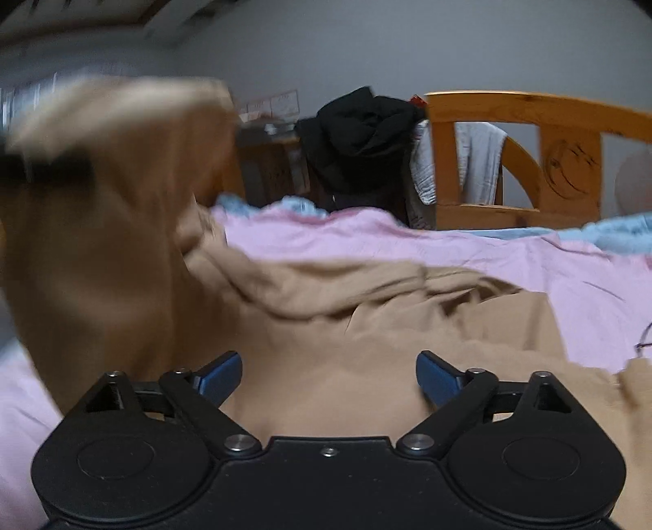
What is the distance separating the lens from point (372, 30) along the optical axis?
1.647 meters

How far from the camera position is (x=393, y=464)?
0.050 m

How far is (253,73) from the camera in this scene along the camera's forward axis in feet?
7.321

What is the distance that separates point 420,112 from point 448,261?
25.24 inches

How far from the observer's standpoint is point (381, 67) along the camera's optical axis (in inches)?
69.50

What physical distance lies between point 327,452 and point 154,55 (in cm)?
377.5

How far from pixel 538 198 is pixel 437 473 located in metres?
0.524

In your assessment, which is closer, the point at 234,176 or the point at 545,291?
the point at 545,291

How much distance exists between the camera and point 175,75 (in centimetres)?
252.7

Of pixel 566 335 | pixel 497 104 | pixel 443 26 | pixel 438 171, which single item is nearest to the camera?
pixel 566 335

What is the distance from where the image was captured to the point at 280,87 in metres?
2.194

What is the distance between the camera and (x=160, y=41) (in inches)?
85.87

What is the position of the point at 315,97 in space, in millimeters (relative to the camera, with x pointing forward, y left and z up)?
(2104, 122, 1425)

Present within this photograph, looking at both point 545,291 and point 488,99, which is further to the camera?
point 488,99

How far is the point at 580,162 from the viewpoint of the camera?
342 mm

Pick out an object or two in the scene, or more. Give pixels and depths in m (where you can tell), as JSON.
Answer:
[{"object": "pink bed sheet", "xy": [448, 244], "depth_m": 0.399}, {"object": "large tan garment", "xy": [367, 326]}, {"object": "white cloth", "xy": [477, 163], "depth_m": 0.776}, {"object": "black jacket", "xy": [359, 138], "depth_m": 0.753}]

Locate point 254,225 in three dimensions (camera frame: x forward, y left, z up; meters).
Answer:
(0.555, 0.143, 0.102)

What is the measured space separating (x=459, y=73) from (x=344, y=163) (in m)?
1.470
